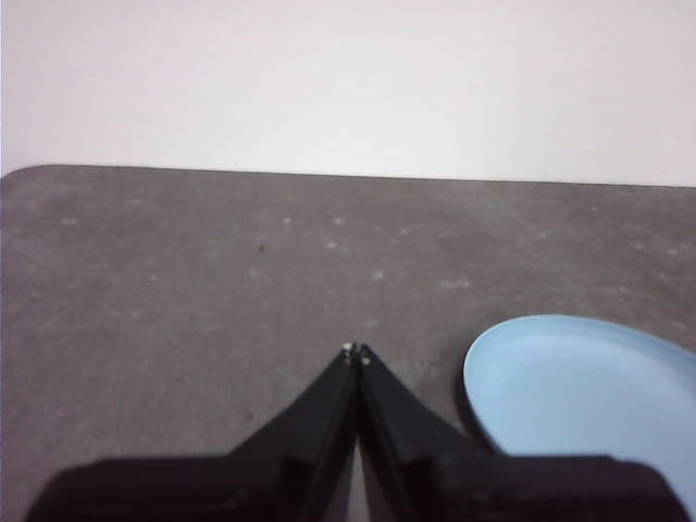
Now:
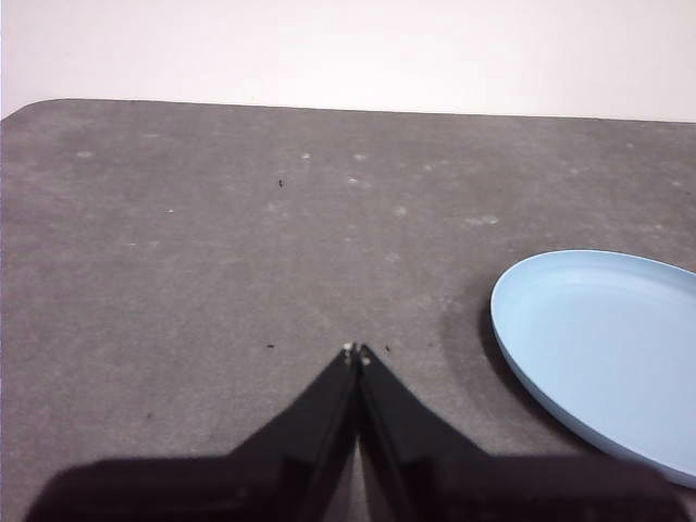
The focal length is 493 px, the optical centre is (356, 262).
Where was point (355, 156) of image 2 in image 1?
[334, 220]
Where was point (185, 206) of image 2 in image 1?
[168, 272]
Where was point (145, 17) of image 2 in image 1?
[133, 90]
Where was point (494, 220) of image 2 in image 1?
[467, 283]
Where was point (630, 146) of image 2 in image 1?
[594, 209]
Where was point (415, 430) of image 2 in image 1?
on the gripper
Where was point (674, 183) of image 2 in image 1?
[636, 245]
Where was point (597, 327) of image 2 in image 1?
[566, 391]
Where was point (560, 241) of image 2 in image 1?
[530, 305]
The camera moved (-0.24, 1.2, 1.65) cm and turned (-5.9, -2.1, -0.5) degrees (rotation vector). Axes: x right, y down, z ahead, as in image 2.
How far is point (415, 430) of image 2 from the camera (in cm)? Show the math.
Match in image 1: it moves with the camera, so can't triangulate
Depth ≈ 8.7 cm
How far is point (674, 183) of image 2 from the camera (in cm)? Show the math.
Match in image 1: (636, 245)
Lens distortion: small
With the camera's turn undone = (636, 245) rotated by (5.9, 2.1, 0.5) degrees = (663, 195)
Shift in y = 195 - 183 = 12 px
Pixels from centre = 195 - 262 = -67 px
Depth = (focal length × move down - pixels from centre × move ahead) / shift = (493 × 1.2 - (-67) × 1.65) / 12 = (591.6 - (-110.55)) / 12 = 702.15 / 12 = 58.5 cm
